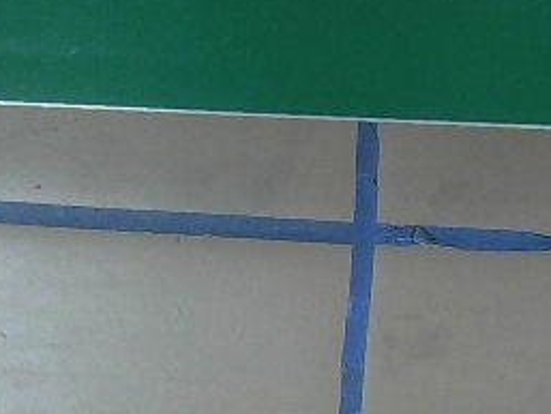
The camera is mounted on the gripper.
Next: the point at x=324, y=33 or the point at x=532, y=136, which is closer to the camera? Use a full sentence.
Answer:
Between the point at x=324, y=33 and the point at x=532, y=136, the one that comes first in depth is the point at x=324, y=33.
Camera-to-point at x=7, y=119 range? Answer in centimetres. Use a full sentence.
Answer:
In this image, the depth of the point at x=7, y=119 is roughly 45.4 cm.
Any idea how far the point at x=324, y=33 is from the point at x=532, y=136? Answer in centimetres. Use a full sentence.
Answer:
The distance of the point at x=324, y=33 from the point at x=532, y=136 is about 12.3 cm.
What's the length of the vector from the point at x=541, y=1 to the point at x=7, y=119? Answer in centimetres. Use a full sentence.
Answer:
The estimated distance from the point at x=7, y=119 to the point at x=541, y=1 is 23.6 cm.
